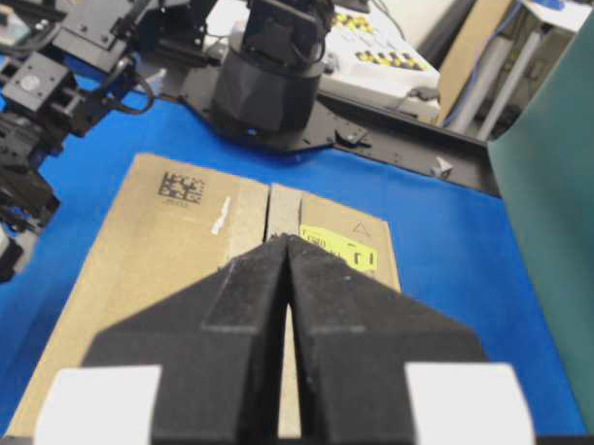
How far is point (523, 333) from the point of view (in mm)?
627

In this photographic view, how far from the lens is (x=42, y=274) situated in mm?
489

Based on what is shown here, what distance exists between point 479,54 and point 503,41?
0.12 metres

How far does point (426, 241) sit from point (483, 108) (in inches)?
102.13

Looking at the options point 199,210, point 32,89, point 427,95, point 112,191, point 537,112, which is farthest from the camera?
point 427,95

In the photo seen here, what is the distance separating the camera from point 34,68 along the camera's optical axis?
0.38m

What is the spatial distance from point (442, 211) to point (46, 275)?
478mm

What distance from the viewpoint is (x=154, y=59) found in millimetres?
867

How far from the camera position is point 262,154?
0.75 meters

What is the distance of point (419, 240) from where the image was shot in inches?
27.87

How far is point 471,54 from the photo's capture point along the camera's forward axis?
2.75 metres

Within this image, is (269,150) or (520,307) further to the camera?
(269,150)

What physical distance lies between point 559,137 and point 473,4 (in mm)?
2159

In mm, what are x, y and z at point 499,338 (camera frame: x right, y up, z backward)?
(195, -112, -609)

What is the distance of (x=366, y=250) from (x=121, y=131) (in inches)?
13.99

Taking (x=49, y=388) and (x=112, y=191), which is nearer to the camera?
(x=49, y=388)

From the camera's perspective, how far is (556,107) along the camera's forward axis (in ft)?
2.74

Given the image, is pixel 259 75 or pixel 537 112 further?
pixel 537 112

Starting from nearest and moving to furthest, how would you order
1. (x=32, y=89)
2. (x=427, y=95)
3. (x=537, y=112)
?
(x=32, y=89), (x=537, y=112), (x=427, y=95)

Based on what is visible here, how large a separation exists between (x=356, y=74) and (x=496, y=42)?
71.16 inches

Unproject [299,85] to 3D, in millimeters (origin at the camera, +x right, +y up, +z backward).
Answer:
(3, 161, -749)

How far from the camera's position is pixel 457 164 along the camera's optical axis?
918 mm

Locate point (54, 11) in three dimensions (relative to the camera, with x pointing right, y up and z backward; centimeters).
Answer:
(-34.6, 30.2, -90.2)
